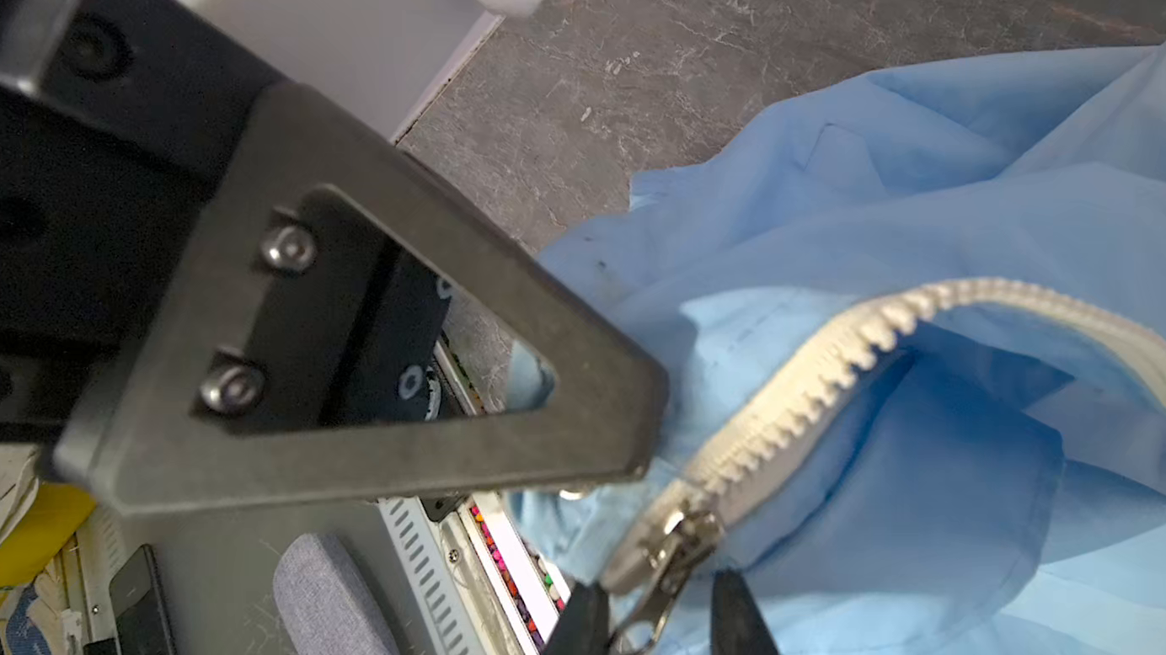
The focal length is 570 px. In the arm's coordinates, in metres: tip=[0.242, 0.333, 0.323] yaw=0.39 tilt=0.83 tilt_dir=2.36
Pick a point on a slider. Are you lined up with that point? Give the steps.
Slider: at (671, 538)
Spot straight below the gripper: (652, 605)
Error right in the picture ≈ 0.008 m
Error up in the picture ≈ 0.012 m
Picture right, in the arm's axes = (cos(yaw), sin(yaw)) = (cos(0.39), sin(0.39)) = (0.925, 0.380)
Picture up, in the arm's axes = (-sin(yaw), cos(yaw)) = (-0.380, 0.925)
Move = error right * picture right + error up * picture up = 0.008 * (0.925, 0.380) + 0.012 * (-0.380, 0.925) = (0.003, 0.014) m
Goal = tip + move = (0.242, 0.333) + (0.003, 0.014) = (0.245, 0.347) m
Distance to move = sqrt(0.003^2 + 0.014^2) = 0.014 m
Lined up (within 0.02 m)? 0.014 < 0.02, so yes
